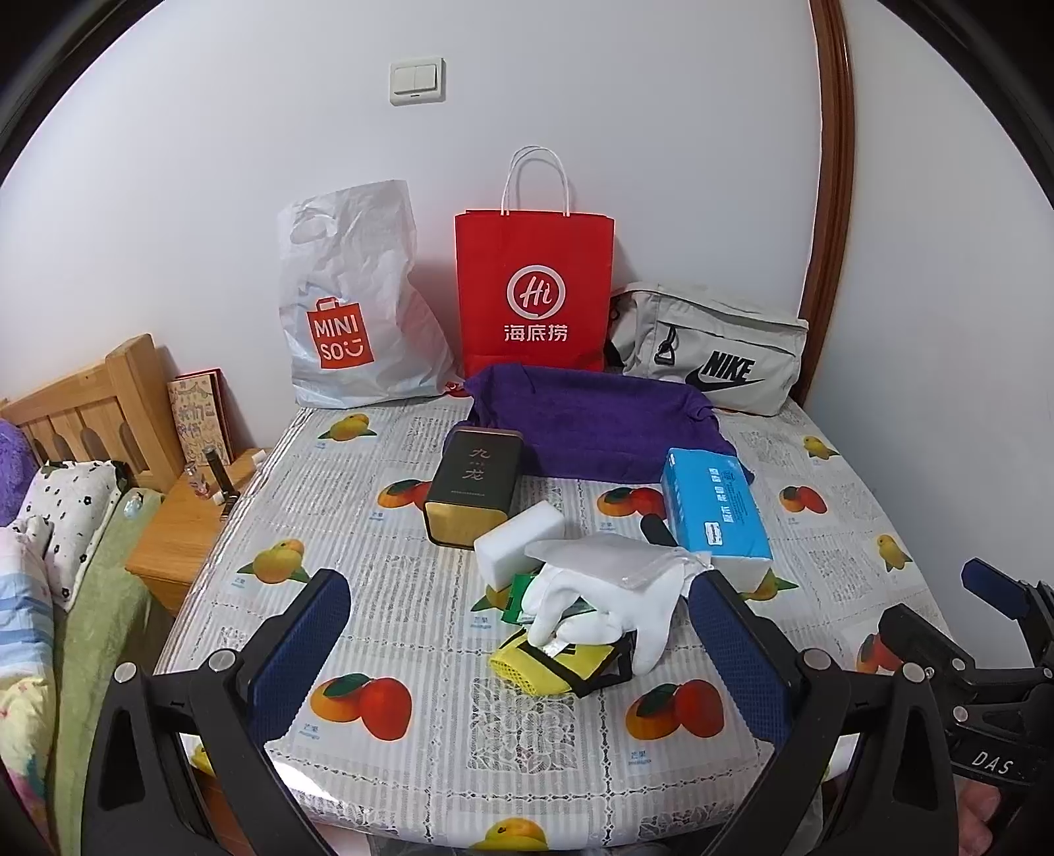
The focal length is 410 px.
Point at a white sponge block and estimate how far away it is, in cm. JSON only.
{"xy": [499, 551], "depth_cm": 32.7}
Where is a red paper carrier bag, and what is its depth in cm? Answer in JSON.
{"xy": [532, 272], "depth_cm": 53.7}
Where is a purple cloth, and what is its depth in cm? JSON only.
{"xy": [598, 426], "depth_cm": 55.3}
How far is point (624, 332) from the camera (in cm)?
61.8
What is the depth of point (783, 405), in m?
0.654
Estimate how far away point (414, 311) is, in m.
0.521
